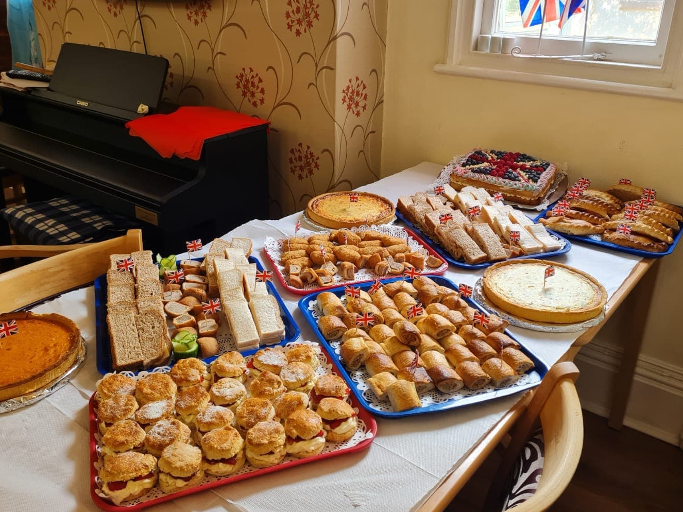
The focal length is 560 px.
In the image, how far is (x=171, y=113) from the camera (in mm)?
2463

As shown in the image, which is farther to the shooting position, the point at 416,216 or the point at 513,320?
the point at 416,216

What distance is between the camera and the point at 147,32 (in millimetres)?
2803

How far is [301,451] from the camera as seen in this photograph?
863 mm

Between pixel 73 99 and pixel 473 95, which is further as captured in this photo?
pixel 73 99

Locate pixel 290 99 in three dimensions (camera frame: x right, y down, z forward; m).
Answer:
(-0.22, -0.66, 2.37)

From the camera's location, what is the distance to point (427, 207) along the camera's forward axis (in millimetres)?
1718

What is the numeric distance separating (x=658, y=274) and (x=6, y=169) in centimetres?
337

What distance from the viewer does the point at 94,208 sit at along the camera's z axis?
262cm

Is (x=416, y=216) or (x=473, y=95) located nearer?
(x=416, y=216)

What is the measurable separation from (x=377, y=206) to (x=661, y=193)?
96cm

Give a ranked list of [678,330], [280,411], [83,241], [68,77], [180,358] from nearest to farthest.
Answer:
1. [280,411]
2. [180,358]
3. [678,330]
4. [83,241]
5. [68,77]

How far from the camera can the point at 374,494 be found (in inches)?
32.1

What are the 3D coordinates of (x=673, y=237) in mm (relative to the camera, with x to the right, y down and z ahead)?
(976, -55, 1637)

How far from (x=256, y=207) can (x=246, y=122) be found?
368 mm

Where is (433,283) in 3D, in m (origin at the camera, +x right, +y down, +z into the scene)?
(0.22, 0.06, 1.33)

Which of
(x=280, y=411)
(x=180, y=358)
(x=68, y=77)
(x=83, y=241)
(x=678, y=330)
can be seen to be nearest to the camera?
(x=280, y=411)

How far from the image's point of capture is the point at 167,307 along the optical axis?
1200 millimetres

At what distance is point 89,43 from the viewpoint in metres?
3.13

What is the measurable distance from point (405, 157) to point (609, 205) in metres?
0.95

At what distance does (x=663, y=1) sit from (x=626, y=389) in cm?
132

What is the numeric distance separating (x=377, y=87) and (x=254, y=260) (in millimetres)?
1233

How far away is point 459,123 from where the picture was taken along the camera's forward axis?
2224mm
